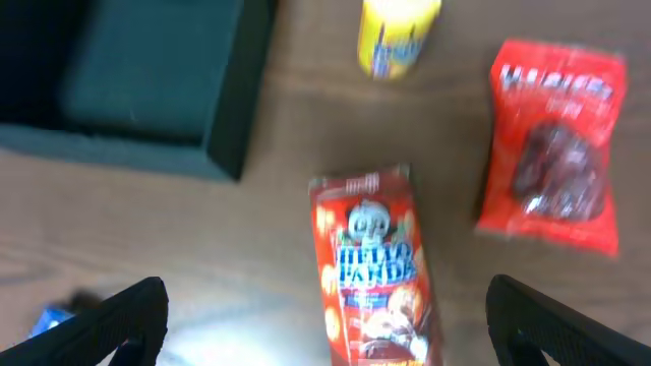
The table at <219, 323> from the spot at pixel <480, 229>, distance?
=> 23cm
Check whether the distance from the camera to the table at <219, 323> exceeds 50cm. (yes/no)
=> no
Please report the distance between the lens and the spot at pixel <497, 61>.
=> 27cm
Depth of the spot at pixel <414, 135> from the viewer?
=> 30cm
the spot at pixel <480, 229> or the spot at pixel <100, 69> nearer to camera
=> the spot at pixel <480, 229>
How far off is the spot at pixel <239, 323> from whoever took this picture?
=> 26cm
